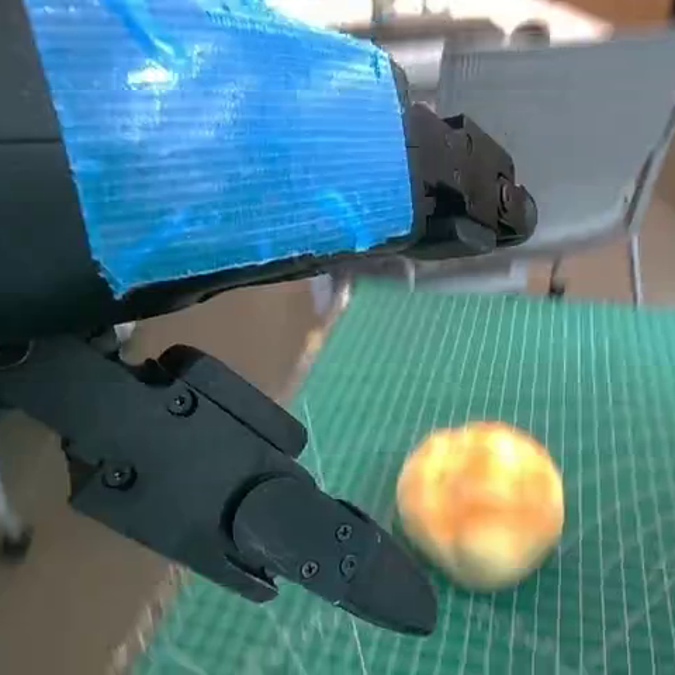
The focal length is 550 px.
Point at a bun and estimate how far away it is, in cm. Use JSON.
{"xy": [481, 504], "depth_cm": 23.4}
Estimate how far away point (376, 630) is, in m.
0.237
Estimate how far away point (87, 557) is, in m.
1.077
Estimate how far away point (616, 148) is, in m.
0.934
